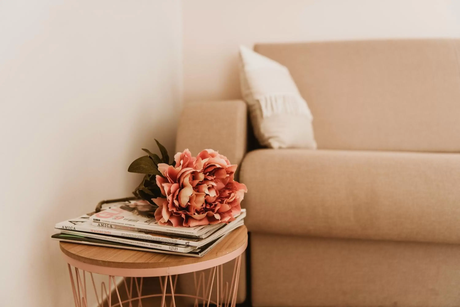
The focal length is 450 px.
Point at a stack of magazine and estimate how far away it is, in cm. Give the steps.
Pixel: (142, 231)
Opposite edges: (55, 226), (242, 224)
Apparent span = √((242 - 55)² + (226 - 224)²) = 187 px
Actual span ≈ 32.7 cm
Distance from the camera = focal length × actual span / apparent span = 450 × 32.7 / 187 = 78.7 cm
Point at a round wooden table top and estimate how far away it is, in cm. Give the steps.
Pixel: (149, 257)
Opposite edges: (66, 255), (244, 247)
Apparent span = √((244 - 66)² + (255 - 247)²) = 178 px
Actual span ≈ 29.6 cm
Distance from the camera = focal length × actual span / apparent span = 450 × 29.6 / 178 = 74.8 cm
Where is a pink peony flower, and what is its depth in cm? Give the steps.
Pixel: (198, 190)
Opposite edges: (152, 199), (243, 184)
Apparent span = √((243 - 152)² + (199 - 184)²) = 92 px
Actual span ≈ 16.5 cm
Distance from the camera = focal length × actual span / apparent span = 450 × 16.5 / 92 = 80.7 cm
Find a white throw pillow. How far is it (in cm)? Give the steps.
Pixel: (274, 103)
Opposite edges: (242, 46), (298, 147)
Apparent span = √((298 - 242)² + (147 - 46)²) = 115 px
Actual span ≈ 34.7 cm
Distance from the camera = focal length × actual span / apparent span = 450 × 34.7 / 115 = 135.8 cm
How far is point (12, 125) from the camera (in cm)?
79.4
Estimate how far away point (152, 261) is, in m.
0.725
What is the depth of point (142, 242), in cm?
76.4
